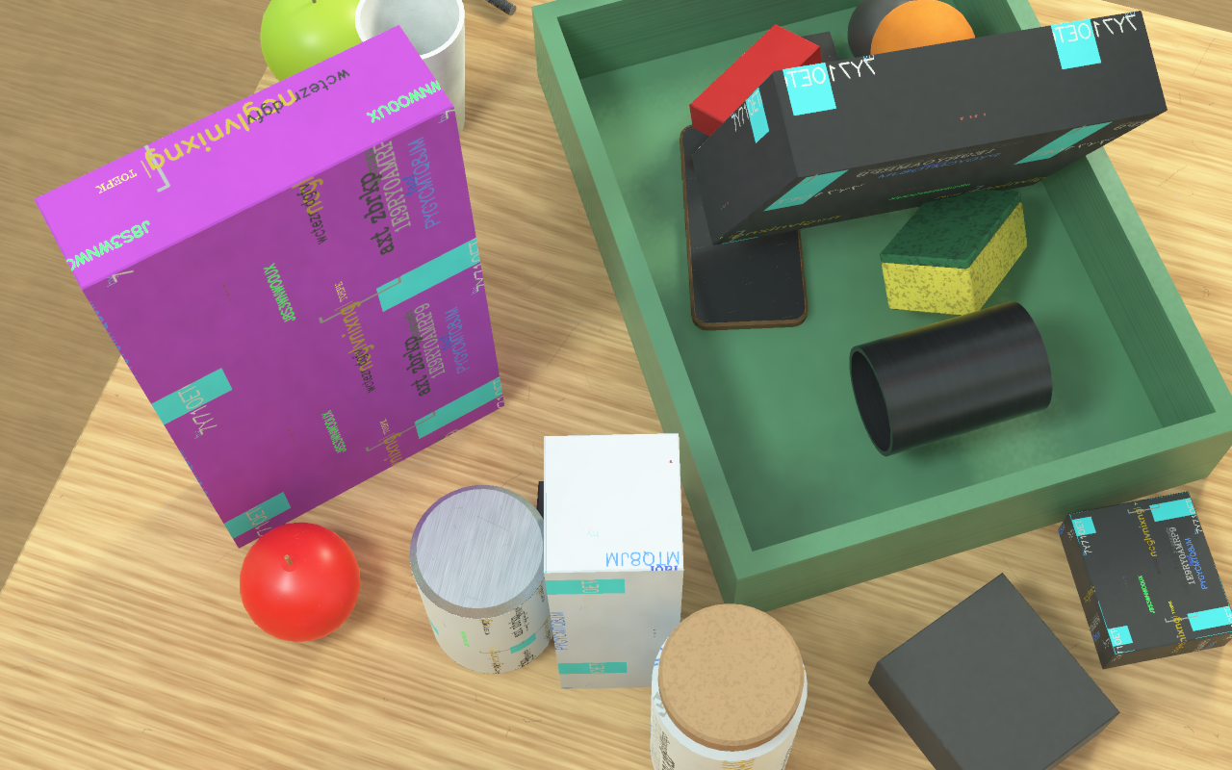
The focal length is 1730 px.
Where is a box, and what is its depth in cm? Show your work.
Pixel: (1146, 579)
Edges: (1123, 504), (1172, 656)
Size in pixels = √((1172 - 1123)² + (656 - 504)²) = 160 px
Physical size ≈ 8.9 cm
Depth = focal length · physical size / size in pixels = 1730 · 8.9 / 160 = 96.2 cm
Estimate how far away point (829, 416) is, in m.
1.046
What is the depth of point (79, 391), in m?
2.039
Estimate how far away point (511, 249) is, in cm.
110.3
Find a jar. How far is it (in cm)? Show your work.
Pixel: (727, 692)
Edges: (652, 686), (807, 686)
Size in pixels = 807 - 652 = 155 px
Physical size ≈ 7.4 cm
Depth = focal length · physical size / size in pixels = 1730 · 7.4 / 155 = 82.6 cm
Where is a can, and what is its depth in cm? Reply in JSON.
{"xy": [483, 577], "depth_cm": 89.2}
